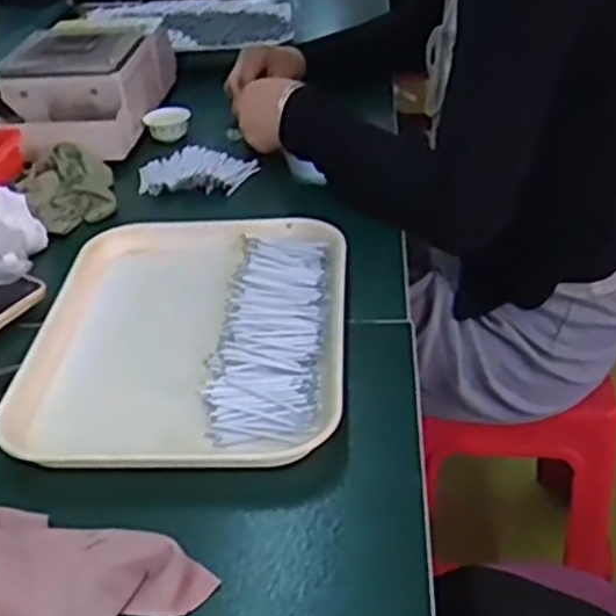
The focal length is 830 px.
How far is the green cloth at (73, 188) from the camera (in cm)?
84.9
